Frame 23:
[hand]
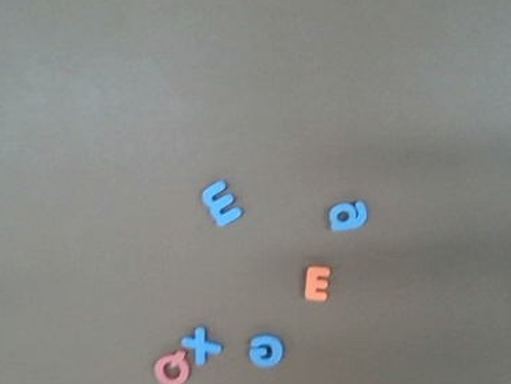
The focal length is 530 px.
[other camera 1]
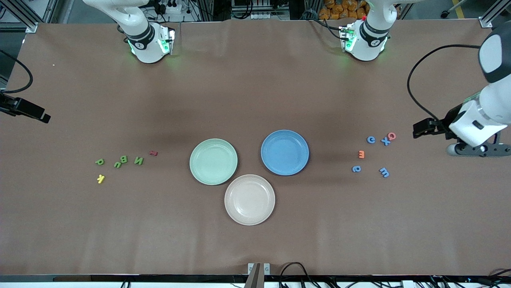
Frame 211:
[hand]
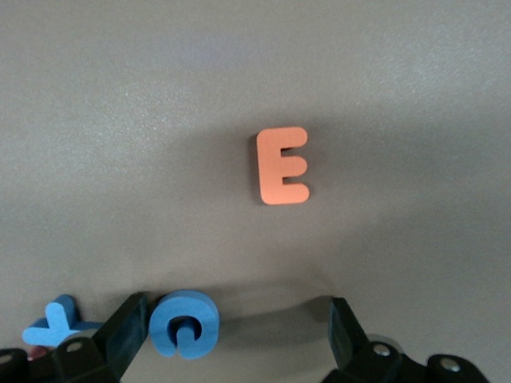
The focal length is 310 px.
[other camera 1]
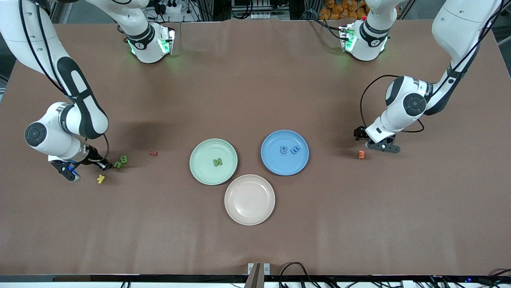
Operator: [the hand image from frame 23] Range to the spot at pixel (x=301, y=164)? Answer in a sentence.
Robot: The depth is 48.3 cm.
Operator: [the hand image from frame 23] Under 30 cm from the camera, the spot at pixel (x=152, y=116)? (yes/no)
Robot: no
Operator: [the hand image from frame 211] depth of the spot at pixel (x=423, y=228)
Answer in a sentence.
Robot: The spot at pixel (x=423, y=228) sits about 14.2 cm away.
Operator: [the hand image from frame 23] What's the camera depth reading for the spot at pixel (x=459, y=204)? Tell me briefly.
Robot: 48.5 cm from the camera.
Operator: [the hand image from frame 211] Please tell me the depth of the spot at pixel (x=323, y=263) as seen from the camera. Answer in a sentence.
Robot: That's 14.4 cm.
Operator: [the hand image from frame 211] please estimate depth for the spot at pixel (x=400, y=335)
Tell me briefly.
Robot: Maybe 15.1 cm.
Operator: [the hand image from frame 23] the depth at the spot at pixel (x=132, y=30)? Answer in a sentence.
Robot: I'd say 47.2 cm.
